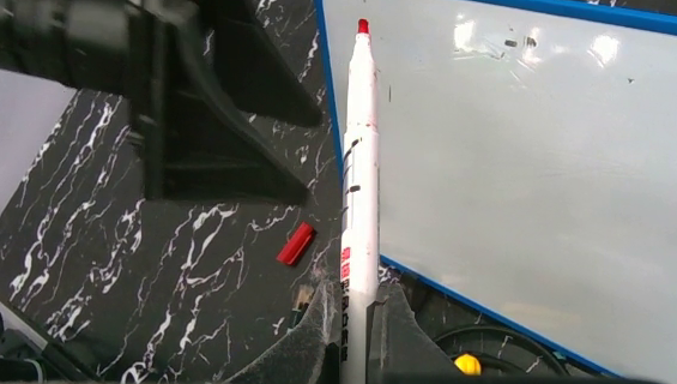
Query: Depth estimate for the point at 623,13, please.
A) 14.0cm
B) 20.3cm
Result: B) 20.3cm
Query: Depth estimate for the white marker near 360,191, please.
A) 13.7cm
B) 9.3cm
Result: A) 13.7cm
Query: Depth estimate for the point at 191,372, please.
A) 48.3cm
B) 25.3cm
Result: A) 48.3cm
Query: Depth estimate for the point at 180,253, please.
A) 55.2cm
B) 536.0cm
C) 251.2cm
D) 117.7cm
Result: A) 55.2cm
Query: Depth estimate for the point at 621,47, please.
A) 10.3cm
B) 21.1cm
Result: B) 21.1cm
